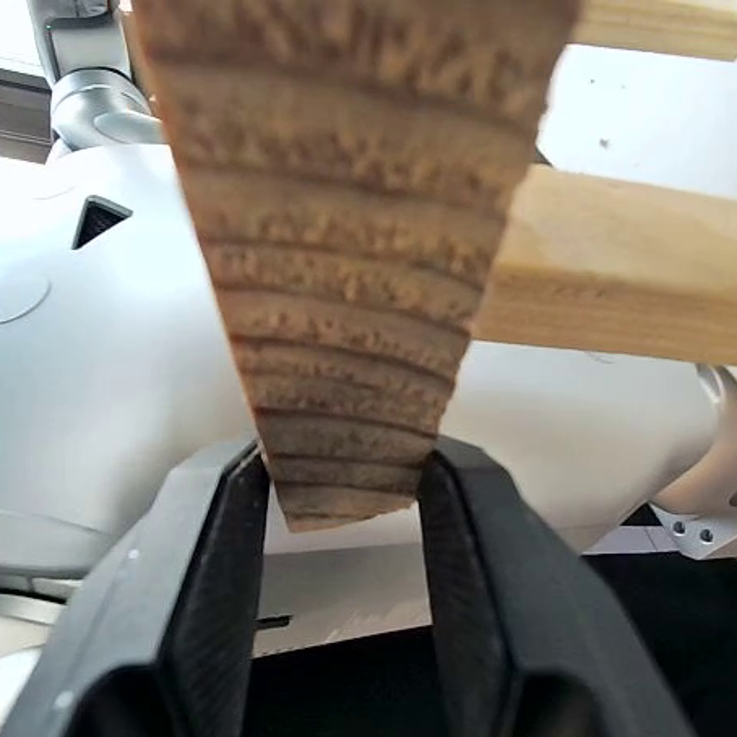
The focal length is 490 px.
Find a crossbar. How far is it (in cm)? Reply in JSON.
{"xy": [663, 275], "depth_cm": 8.4}
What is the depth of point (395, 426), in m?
0.08
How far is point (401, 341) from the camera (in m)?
0.07
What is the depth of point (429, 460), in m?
0.09
